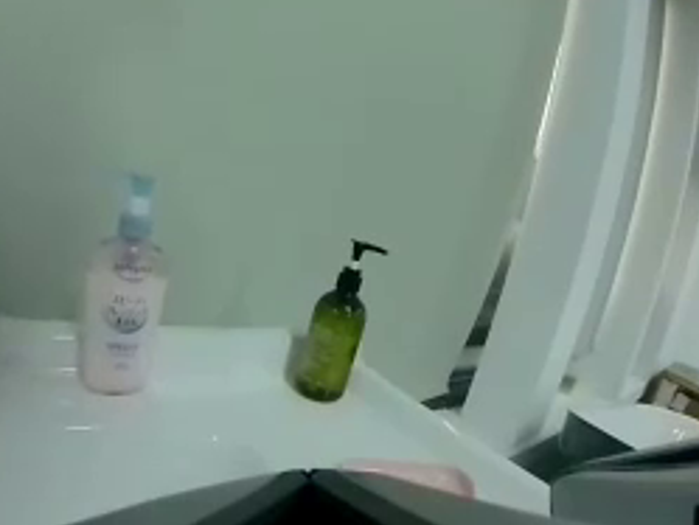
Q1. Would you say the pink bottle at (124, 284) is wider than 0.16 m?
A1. no

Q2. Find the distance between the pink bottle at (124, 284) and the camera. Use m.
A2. 0.327 m

